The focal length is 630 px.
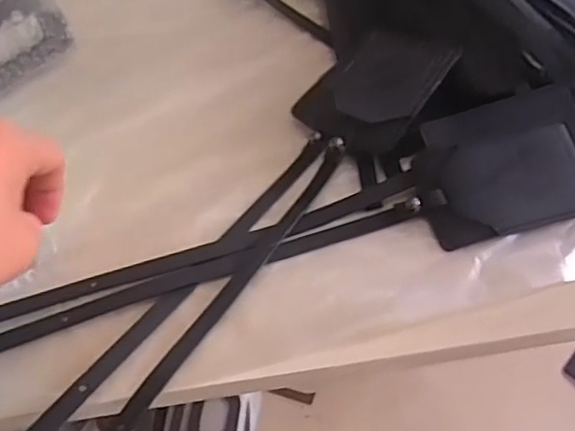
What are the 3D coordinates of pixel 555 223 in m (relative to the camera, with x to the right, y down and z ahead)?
(0.151, 0.004, 0.352)

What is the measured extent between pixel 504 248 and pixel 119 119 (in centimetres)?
25.7

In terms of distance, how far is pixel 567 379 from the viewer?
668 mm

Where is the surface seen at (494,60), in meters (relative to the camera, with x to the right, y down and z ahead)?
(0.130, -0.098, 0.393)

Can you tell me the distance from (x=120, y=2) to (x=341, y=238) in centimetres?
29.5

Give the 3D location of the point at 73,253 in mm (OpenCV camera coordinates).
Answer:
(-122, 22, 360)

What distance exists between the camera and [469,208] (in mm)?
355

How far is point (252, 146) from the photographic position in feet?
1.328

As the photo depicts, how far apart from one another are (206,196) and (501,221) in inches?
6.80

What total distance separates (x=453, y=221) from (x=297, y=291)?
3.86 inches

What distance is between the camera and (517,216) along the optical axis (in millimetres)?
351

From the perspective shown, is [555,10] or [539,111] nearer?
[539,111]

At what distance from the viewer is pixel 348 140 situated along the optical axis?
1.284 feet

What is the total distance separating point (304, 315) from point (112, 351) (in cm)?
9.9

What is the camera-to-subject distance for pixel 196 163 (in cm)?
39.8

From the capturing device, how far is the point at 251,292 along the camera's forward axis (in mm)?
338

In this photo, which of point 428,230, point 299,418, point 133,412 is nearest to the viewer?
point 133,412

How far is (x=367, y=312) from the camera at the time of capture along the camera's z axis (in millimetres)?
326

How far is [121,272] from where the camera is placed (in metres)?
0.354

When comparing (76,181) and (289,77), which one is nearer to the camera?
(76,181)

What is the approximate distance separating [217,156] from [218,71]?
0.087 m

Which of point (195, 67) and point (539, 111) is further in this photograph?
point (195, 67)

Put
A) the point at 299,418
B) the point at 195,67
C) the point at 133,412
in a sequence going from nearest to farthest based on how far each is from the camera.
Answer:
the point at 133,412
the point at 195,67
the point at 299,418
